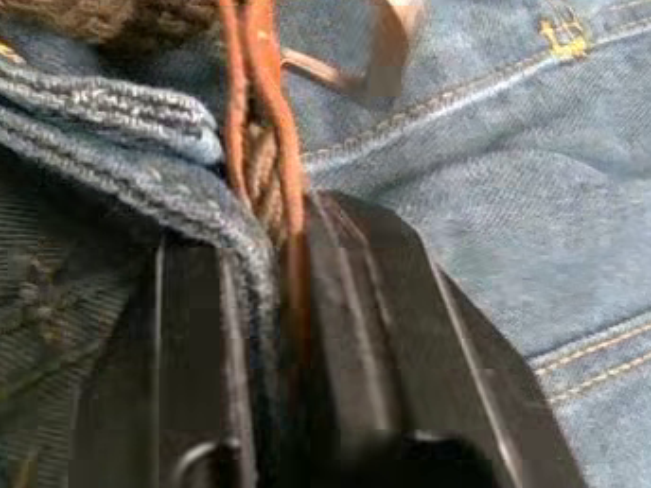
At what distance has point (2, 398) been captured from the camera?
10.0cm

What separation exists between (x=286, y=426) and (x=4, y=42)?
0.067 m

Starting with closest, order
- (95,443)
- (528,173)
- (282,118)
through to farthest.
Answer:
(95,443) → (282,118) → (528,173)

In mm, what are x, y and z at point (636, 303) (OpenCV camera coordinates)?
(70, 13, 179)

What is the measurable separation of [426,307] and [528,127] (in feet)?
0.392

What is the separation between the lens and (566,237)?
0.172 m

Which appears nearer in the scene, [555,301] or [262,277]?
[262,277]

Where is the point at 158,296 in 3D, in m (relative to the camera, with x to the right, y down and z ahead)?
(-0.016, 0.005, 0.071)

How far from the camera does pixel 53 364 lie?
4.03 inches

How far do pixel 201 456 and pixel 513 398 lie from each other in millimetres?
27

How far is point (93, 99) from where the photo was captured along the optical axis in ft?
0.252

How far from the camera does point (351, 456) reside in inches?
2.38

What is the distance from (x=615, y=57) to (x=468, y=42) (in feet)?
0.193

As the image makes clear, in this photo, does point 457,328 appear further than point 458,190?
No

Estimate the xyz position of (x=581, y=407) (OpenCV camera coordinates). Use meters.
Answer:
(0.052, 0.033, 0.161)

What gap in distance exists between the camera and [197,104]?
0.262 feet

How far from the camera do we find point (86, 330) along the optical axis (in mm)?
104

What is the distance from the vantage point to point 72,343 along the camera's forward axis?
0.103 meters

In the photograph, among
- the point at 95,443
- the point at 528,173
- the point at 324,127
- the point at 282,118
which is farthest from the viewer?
the point at 528,173

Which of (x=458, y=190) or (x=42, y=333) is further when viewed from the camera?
(x=458, y=190)

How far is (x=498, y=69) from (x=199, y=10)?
9.8 cm

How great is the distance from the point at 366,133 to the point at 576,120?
0.074 metres

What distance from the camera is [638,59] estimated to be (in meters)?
0.217
